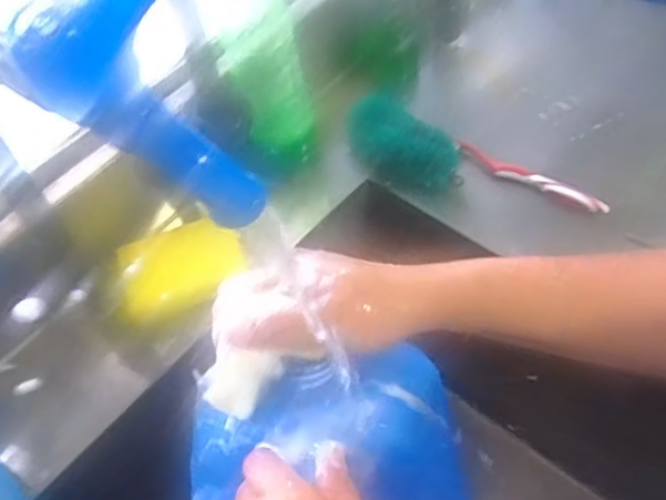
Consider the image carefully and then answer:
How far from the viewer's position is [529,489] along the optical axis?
809mm

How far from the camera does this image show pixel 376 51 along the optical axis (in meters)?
0.713

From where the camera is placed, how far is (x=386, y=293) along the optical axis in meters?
0.367

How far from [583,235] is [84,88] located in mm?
504

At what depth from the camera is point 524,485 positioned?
81.1cm

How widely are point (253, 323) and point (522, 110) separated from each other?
45.7 cm

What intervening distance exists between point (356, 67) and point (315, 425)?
0.455m

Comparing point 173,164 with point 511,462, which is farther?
point 511,462

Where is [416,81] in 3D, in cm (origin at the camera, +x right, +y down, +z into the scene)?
(8.9, -17.8, 72.5)

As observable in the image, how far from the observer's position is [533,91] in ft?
2.339

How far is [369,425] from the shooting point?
0.383m

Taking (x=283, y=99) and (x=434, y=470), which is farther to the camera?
(x=283, y=99)

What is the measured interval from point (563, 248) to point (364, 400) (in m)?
0.314

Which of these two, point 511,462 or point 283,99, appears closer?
point 283,99

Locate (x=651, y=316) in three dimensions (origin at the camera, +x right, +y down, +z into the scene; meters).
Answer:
(0.177, 0.037, 0.367)

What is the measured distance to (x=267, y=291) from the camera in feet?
1.237

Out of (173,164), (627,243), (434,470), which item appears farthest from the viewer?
(627,243)

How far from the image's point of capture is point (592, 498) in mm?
792

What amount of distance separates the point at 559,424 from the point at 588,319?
56.8 cm

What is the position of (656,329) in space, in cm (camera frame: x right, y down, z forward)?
(18.1, 4.5, 36.9)

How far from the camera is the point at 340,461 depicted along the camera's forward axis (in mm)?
361

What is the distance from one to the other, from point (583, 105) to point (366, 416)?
456 mm

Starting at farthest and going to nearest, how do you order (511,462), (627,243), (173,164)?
(511,462), (627,243), (173,164)
